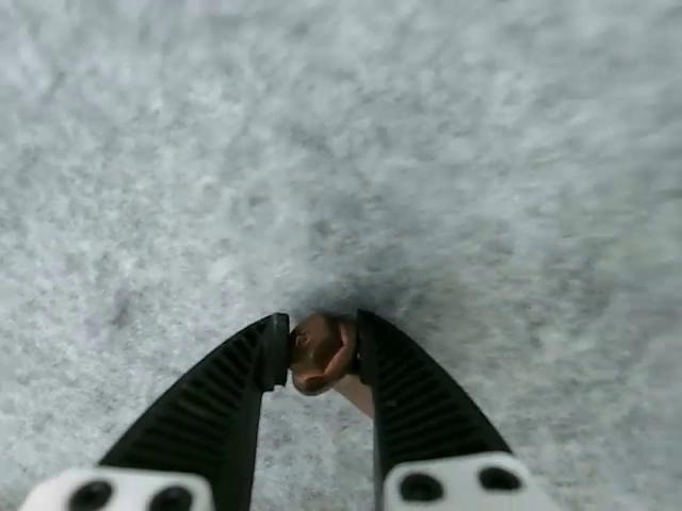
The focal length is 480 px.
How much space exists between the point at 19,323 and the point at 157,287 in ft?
0.161

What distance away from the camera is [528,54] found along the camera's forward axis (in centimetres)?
8.6

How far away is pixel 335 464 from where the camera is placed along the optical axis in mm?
159

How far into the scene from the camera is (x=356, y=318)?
121 millimetres

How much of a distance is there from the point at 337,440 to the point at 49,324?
3.65 inches

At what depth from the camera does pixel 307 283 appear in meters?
0.120

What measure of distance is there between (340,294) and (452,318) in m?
0.029

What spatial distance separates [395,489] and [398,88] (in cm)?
6.9

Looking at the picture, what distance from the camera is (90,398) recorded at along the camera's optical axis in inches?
6.20

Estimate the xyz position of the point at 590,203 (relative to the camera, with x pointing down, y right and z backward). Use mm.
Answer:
(-10, 54, -100)

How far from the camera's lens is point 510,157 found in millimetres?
96

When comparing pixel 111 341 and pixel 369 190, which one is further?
pixel 111 341

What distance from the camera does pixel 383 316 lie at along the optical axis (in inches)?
4.83

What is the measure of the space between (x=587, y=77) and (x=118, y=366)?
142 mm

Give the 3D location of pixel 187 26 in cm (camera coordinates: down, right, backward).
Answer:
(-4.1, -2.6, -8.9)

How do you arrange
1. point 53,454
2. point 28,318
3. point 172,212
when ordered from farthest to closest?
1. point 53,454
2. point 28,318
3. point 172,212

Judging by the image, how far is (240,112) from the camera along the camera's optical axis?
0.097 m

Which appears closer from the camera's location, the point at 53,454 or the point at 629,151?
the point at 629,151

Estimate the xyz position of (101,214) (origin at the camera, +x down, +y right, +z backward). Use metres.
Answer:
(-0.009, -0.054, -0.116)

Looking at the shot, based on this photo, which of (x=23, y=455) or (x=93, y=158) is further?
(x=23, y=455)

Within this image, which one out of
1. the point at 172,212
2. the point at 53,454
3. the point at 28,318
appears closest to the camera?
the point at 172,212

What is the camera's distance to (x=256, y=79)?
3.68 inches

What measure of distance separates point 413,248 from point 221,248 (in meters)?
0.046
